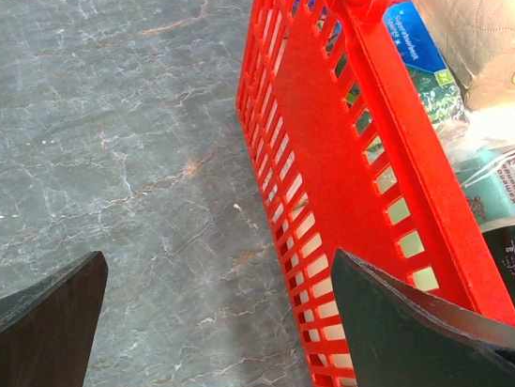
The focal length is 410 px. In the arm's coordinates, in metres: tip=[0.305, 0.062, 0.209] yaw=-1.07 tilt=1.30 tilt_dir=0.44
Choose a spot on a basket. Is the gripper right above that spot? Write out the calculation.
Basket: pixel (315, 129)
Where the gripper would land: (175, 332)
Gap right in the image ≈ 0.067 m
Gap up in the image ≈ 0.097 m
Image right, in the arm's axes = (cos(yaw), sin(yaw)) = (cos(-1.07), sin(-1.07)) = (0.480, -0.877)
Image up, in the arm's axes = (-sin(yaw), cos(yaw)) = (0.877, 0.480)
Move = gap right × image right + gap up × image up = 0.067 × (0.480, -0.877) + 0.097 × (0.877, 0.480) = (0.117, -0.012) m
Goal = tip + move = (0.305, 0.062) + (0.117, -0.012) = (0.422, 0.050) m
Distance to move = √(0.117² + (-0.012)²) = 0.118 m
Lined up (within 0.02 m)? 0.118 ≥ 0.02, so no
